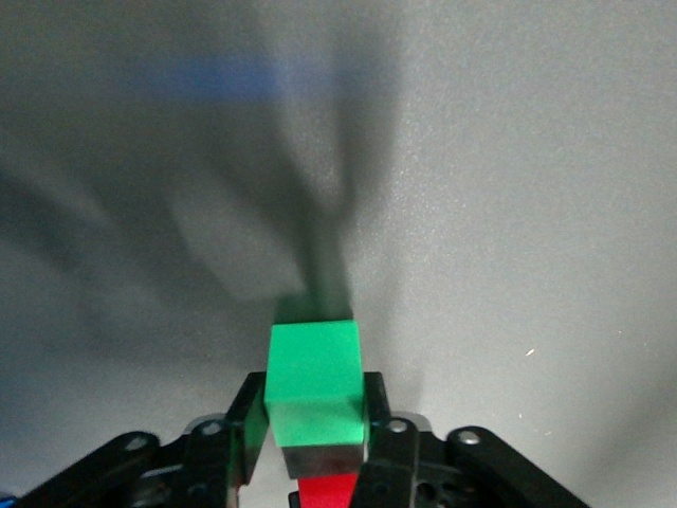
- If I drew a straight line from the point at 616,222 to the point at 513,218, how long would it be in metres? Roughly is fine. Number only.
= 0.04
- Please estimate how far the point at 376,162 lies from the point at 557,399. Report lengths in metres. Roughly is fine. Number only.
= 0.20
- Between the point at 549,166 and the point at 359,384, how far is it in metres? Roughly is fine. Number only.
= 0.10
- distance camera the point at 513,218
Report lengths in metres. Roughly is fine. Number only.
= 0.15
- Where along the depth axis is the point at 557,399, counting from the camera in metres? Roughly is fine. Number only.
= 0.24
- What's the range from the camera to the point at 549,166 in metres? Roughly is fine. Number only.
= 0.14
